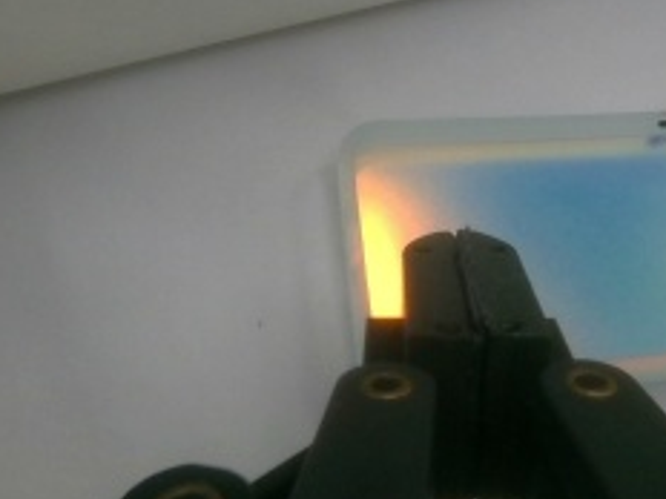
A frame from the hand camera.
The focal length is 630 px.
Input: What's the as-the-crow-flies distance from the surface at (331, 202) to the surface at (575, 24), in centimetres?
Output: 10.7 cm.
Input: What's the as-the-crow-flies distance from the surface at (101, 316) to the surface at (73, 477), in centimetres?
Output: 3.3 cm.
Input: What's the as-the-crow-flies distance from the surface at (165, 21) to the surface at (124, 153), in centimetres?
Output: 3.6 cm.
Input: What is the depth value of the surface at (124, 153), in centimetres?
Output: 16.4 cm.
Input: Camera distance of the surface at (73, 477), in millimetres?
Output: 121 mm.
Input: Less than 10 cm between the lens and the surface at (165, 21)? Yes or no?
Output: No.
